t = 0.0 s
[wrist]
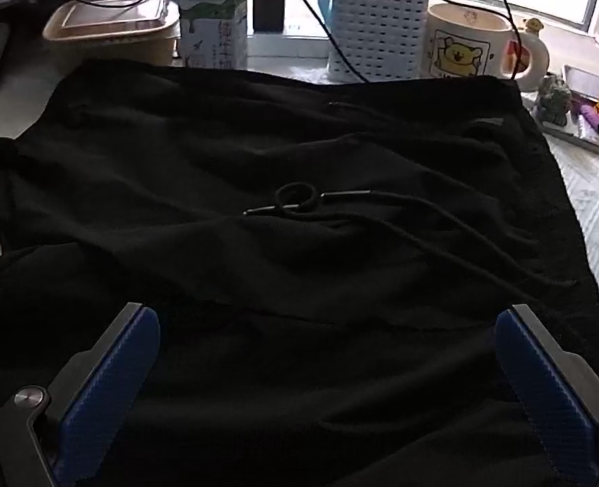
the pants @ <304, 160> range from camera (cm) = 28.4
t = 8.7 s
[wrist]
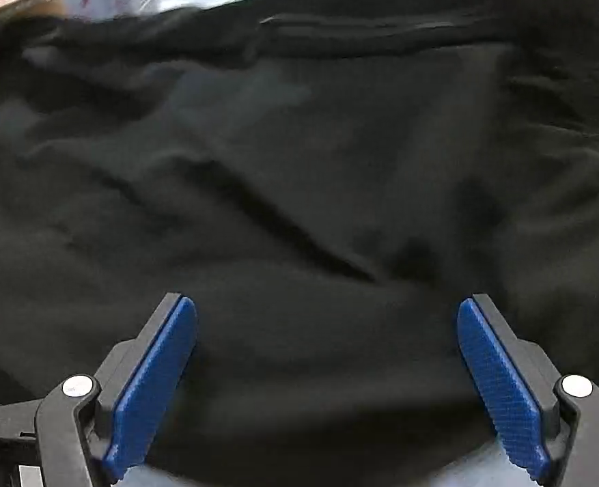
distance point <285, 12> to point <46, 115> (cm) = 15.9
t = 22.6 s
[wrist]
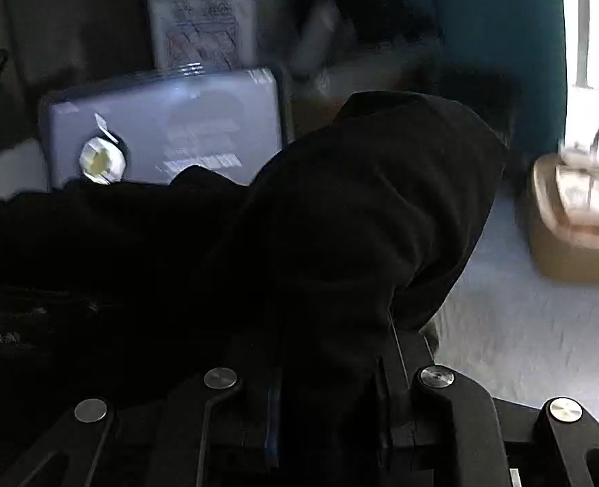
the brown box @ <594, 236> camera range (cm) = 26.6
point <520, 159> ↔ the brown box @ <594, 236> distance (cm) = 10.8
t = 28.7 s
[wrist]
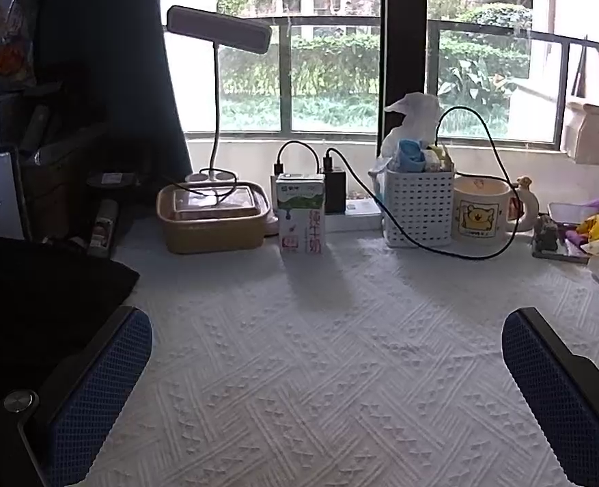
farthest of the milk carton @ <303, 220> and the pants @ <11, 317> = milk carton
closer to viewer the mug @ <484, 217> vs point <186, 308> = point <186, 308>
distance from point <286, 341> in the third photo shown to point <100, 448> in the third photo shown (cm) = 4.7
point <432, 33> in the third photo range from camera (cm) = 38.4
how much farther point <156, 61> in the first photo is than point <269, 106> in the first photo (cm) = 7.5
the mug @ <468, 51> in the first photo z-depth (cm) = 35.4
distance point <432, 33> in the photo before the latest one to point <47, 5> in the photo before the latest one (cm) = 45.3
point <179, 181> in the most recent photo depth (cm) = 66.6
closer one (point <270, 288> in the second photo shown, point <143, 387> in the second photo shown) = point <143, 387> in the second photo shown
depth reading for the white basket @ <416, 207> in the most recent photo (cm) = 56.5
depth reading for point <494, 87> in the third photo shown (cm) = 34.4
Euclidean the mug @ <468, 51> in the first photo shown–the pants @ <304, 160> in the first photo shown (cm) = 21.7
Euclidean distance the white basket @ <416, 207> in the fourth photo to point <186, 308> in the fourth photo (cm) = 33.1
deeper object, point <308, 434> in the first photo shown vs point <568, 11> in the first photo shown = point <568, 11> in the first photo shown
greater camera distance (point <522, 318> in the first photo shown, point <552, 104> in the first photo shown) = point <552, 104> in the first photo shown
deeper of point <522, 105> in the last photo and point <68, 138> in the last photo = point <522, 105> in the last photo
